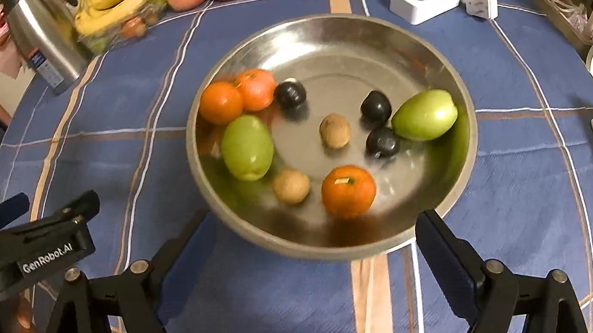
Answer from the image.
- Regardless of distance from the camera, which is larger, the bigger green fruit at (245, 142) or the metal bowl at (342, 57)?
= metal bowl
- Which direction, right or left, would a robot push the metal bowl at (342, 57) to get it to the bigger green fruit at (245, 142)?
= left
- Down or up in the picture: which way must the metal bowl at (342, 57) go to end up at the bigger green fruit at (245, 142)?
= down
